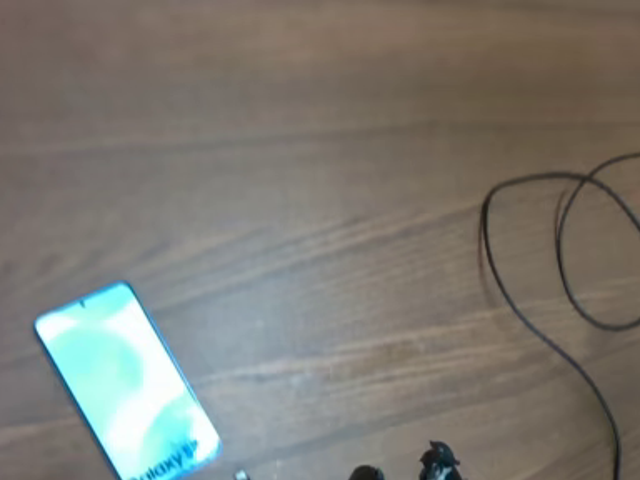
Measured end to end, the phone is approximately 156 mm.
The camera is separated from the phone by 412 mm.
